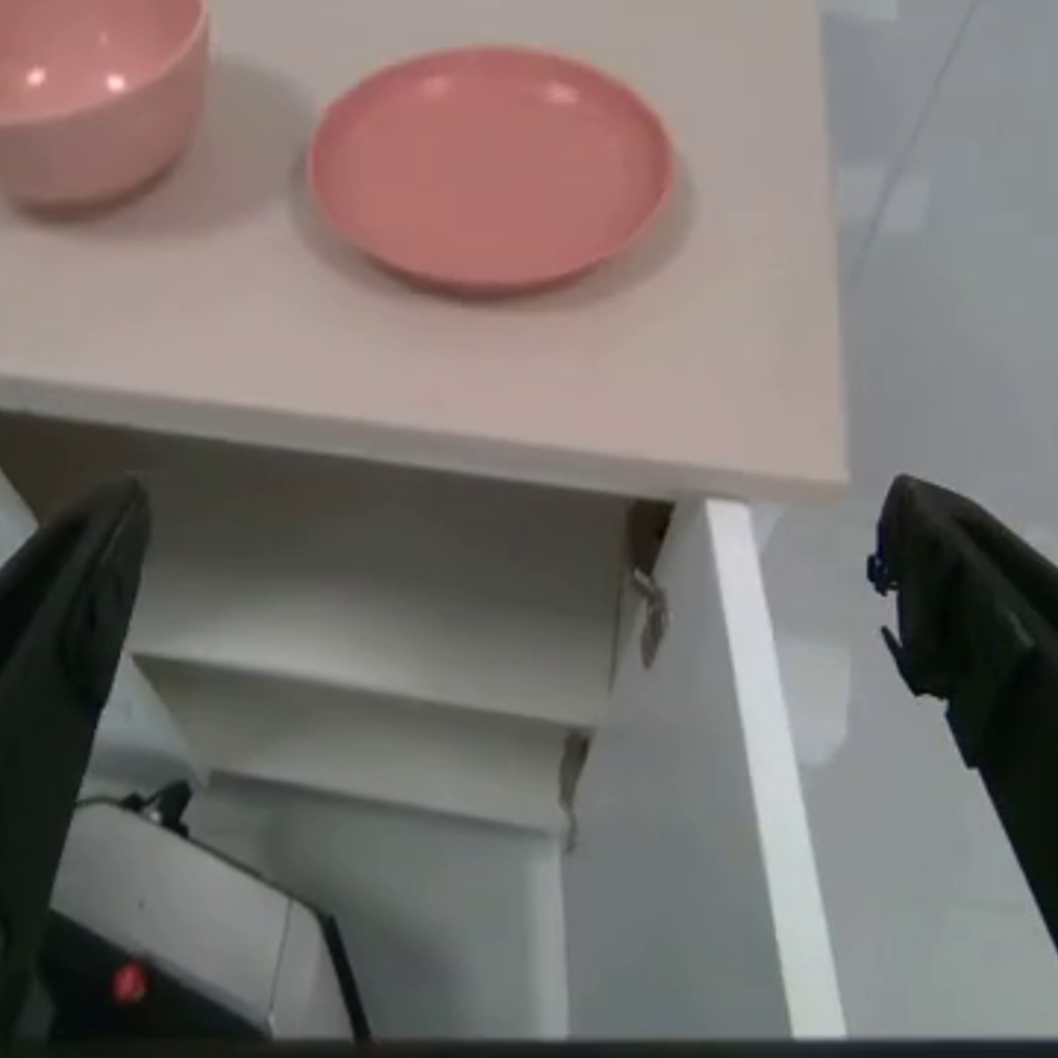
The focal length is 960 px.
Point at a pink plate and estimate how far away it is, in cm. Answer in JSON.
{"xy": [492, 151], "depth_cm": 46.0}
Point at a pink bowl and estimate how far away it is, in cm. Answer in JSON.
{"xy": [45, 86], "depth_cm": 47.1}
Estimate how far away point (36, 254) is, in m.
0.433
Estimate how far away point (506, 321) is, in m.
0.400
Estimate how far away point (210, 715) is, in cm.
97.1
